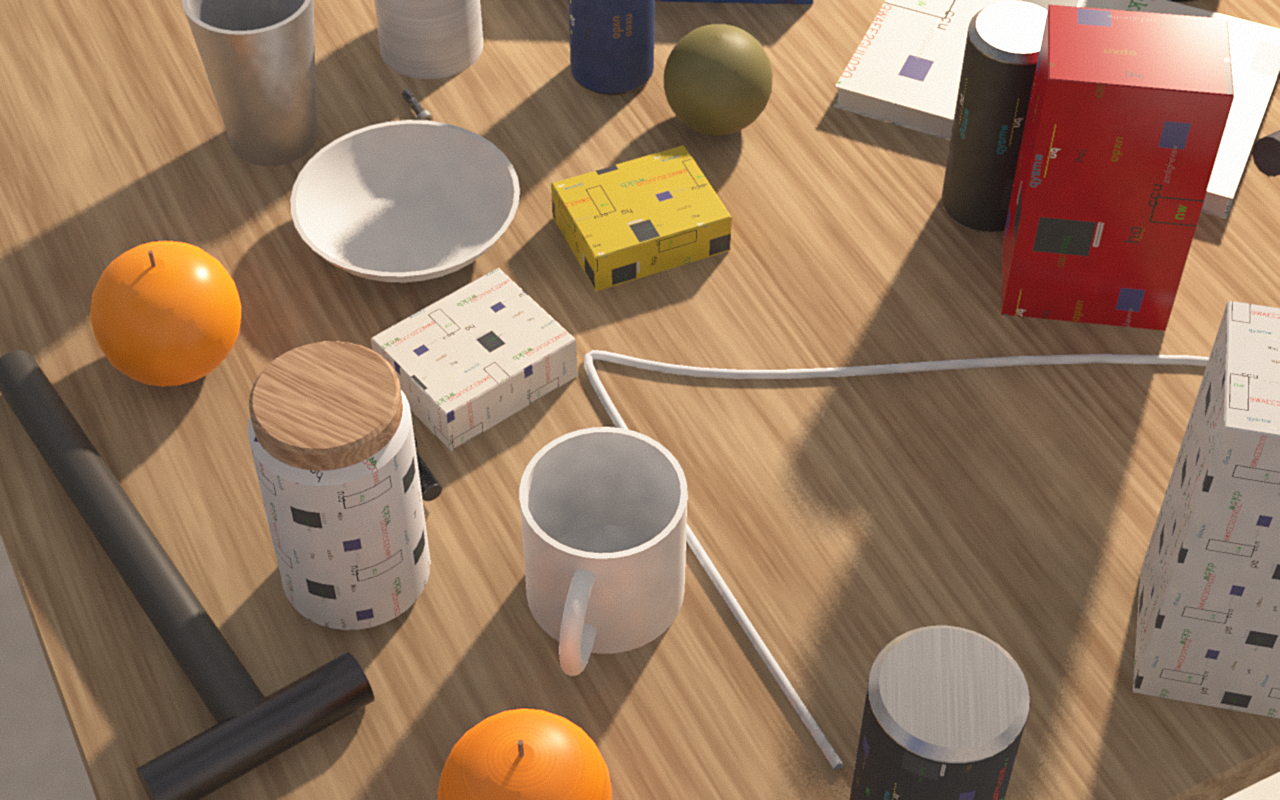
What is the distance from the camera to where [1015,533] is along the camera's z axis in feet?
3.321

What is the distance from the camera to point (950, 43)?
124.7cm

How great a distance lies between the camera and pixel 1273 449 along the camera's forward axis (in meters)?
0.803

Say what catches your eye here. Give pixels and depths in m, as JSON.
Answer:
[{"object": "cup", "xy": [260, 73], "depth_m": 1.133}, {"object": "mug", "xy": [603, 514], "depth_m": 1.004}]

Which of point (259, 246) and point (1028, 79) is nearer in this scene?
point (1028, 79)

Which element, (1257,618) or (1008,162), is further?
(1008,162)

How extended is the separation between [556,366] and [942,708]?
0.344 meters

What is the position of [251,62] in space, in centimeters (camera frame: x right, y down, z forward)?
(-22.2, -19.3, 112.5)

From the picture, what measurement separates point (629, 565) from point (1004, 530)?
21.8 cm

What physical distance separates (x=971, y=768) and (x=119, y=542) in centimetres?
44.0

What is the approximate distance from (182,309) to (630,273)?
0.254 m

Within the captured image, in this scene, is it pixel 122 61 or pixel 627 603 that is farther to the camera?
pixel 122 61

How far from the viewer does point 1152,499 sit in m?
1.027

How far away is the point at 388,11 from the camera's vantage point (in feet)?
4.002

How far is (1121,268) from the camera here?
3.524 ft

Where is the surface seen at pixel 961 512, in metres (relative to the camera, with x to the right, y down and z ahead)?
(0.167, 0.058, 1.021)

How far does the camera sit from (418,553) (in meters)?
0.959

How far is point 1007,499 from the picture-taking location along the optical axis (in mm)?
1027
